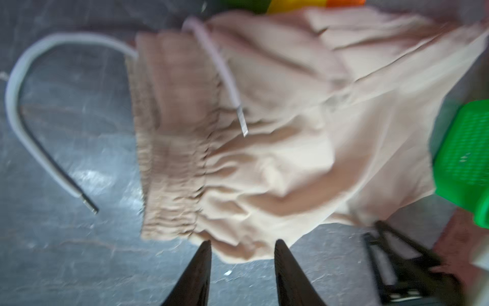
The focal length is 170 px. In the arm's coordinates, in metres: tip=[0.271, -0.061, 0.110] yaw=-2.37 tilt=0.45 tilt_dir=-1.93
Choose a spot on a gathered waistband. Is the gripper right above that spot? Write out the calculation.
Gathered waistband: at (170, 158)
Where the gripper would land: (212, 195)
Offset right in the image ≈ -0.030 m
Offset up in the image ≈ 0.035 m
Image right, in the arm's axes = (cos(yaw), sin(yaw)) = (cos(-2.37), sin(-2.37)) = (-0.717, -0.697)
Image up, in the arm's axes = (-sin(yaw), cos(yaw)) = (0.697, -0.717)
Move = offset right × image right + offset up × image up = -0.030 × (-0.717, -0.697) + 0.035 × (0.697, -0.717) = (0.046, -0.004) m
Target = tip + move = (0.271, -0.061) + (0.046, -0.004) = (0.317, -0.065) m
Distance to move = √(0.046² + (-0.004)²) = 0.046 m
Lined up (within 0.02 m)? 0.046 ≥ 0.02, so no
